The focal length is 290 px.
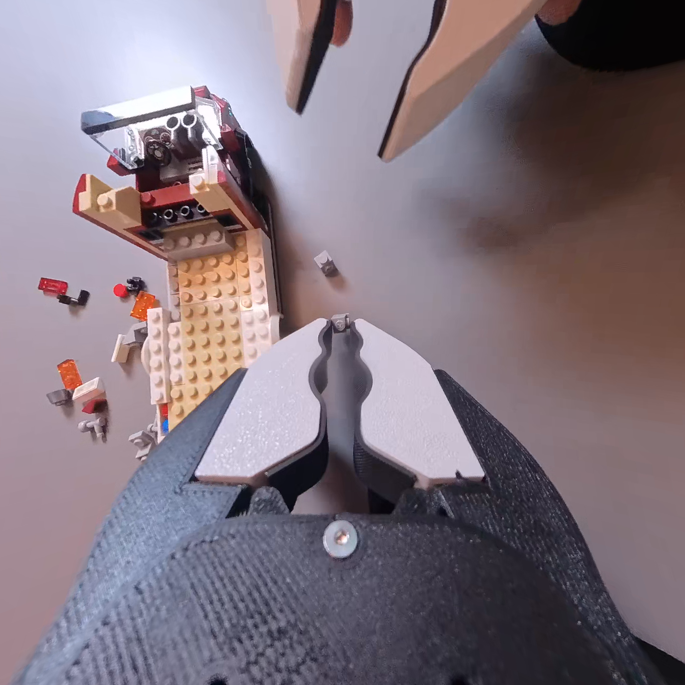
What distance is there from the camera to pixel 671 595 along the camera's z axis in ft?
0.412

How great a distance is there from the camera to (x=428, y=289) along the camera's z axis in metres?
0.154

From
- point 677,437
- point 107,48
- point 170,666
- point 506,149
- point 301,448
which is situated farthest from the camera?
point 107,48

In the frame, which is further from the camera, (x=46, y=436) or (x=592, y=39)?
(x=46, y=436)

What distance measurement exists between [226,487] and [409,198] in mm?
161

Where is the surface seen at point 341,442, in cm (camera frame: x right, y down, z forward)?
(0.0, 5.3, 15.1)

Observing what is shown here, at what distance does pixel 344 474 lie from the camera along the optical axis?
5.86 inches

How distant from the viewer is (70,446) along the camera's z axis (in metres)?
0.169

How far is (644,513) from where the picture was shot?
0.130m

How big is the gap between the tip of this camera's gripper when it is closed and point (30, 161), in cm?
24.4

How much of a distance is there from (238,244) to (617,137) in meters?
0.204

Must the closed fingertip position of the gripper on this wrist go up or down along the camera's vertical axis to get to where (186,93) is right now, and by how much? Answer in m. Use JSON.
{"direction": "up", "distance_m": 0.088}

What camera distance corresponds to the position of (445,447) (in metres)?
0.070

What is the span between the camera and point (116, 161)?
0.132 meters

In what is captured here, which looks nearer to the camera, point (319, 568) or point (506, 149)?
point (319, 568)

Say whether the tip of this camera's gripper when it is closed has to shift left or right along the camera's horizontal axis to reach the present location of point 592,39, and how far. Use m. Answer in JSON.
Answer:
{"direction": "right", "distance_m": 0.128}

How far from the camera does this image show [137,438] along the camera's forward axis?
0.157 meters

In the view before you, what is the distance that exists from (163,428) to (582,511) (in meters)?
0.205

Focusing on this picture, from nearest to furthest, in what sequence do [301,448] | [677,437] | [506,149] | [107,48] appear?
1. [301,448]
2. [677,437]
3. [506,149]
4. [107,48]

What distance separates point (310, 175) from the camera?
0.554 feet

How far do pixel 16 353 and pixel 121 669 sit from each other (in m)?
0.229

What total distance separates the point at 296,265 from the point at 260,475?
0.409ft

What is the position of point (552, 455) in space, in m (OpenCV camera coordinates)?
(0.101, 0.054, 0.138)

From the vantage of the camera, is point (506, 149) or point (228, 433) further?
point (506, 149)

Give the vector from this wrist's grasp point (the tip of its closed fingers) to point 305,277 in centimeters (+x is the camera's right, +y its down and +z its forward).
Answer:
(-2.0, -2.8, 1.9)

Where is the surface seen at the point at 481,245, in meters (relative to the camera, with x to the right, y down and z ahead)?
(0.074, -0.051, 0.153)

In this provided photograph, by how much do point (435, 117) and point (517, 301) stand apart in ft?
0.317
